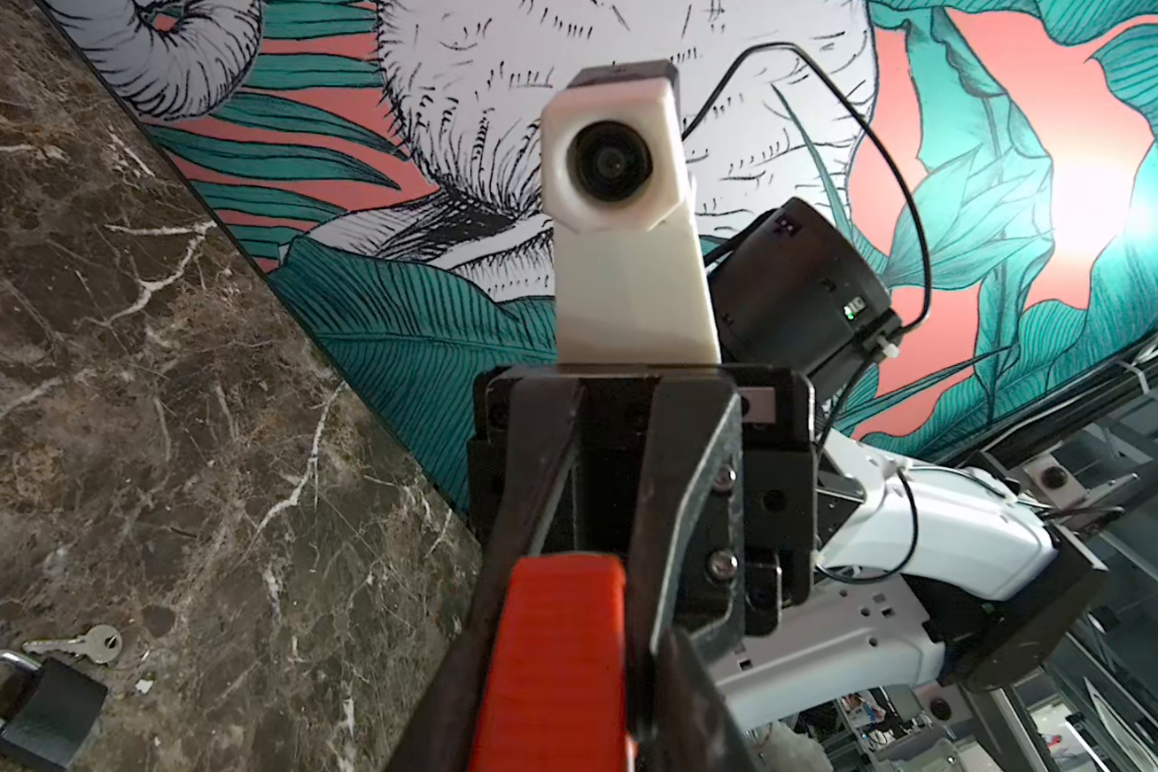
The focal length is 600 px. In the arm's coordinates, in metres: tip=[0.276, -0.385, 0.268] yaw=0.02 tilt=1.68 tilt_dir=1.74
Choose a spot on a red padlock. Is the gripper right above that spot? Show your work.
Red padlock: pixel (547, 693)
Where the gripper would land: (559, 666)
Gap right in the picture ≈ -0.008 m
Gap up in the picture ≈ -0.013 m
Picture right, in the arm's axes = (cos(yaw), sin(yaw)) = (cos(0.02), sin(0.02)) = (1.000, 0.020)
Picture up, in the arm's axes = (-sin(yaw), cos(yaw)) = (-0.020, 1.000)
Move = gap right × picture right + gap up × picture up = -0.008 × (1.000, 0.020) + (-0.013) × (-0.020, 1.000) = (-0.008, -0.013) m
Goal = tip + move = (0.276, -0.385) + (-0.008, -0.013) = (0.268, -0.398) m
Distance to move = √((-0.008)² + (-0.013)²) = 0.015 m
Lined up (within 0.02 m)? 0.015 < 0.02, so yes
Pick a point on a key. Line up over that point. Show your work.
Key: pixel (78, 644)
Where the gripper would land: (559, 666)
Gap right in the picture ≈ -0.025 m
Gap up in the picture ≈ 0.148 m
Picture right, in the arm's axes = (cos(yaw), sin(yaw)) = (cos(0.02), sin(0.02)) = (1.000, 0.020)
Picture up, in the arm's axes = (-sin(yaw), cos(yaw)) = (-0.020, 1.000)
Move = gap right × picture right + gap up × picture up = -0.025 × (1.000, 0.020) + 0.148 × (-0.020, 1.000) = (-0.028, 0.147) m
Goal = tip + move = (0.276, -0.385) + (-0.028, 0.147) = (0.248, -0.238) m
Distance to move = √((-0.028)² + 0.147²) = 0.150 m
Lined up before the move (within 0.02 m)? 0.150 ≥ 0.02, so no
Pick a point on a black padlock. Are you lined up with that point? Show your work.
Black padlock: pixel (40, 706)
Where the gripper would land: (559, 666)
Gap right in the picture ≈ -0.021 m
Gap up in the picture ≈ 0.114 m, ignoring height (the point only appears below the landing spot because of the viewpoint)
Picture right, in the arm's axes = (cos(yaw), sin(yaw)) = (cos(0.02), sin(0.02)) = (1.000, 0.020)
Picture up, in the arm's axes = (-sin(yaw), cos(yaw)) = (-0.020, 1.000)
Move = gap right × picture right + gap up × picture up = -0.021 × (1.000, 0.020) + 0.114 × (-0.020, 1.000) = (-0.023, 0.114) m
Goal = tip + move = (0.276, -0.385) + (-0.023, 0.114) = (0.253, -0.271) m
Distance to move = √((-0.023)² + 0.114²) = 0.116 m
Lined up (within 0.02 m)? 0.116 ≥ 0.02, so no
